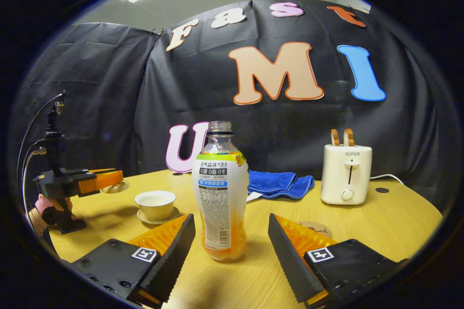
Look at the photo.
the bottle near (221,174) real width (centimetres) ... 5.9
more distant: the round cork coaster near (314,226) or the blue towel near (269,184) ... blue towel
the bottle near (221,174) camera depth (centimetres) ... 14.6
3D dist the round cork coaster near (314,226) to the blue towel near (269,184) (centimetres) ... 24.8
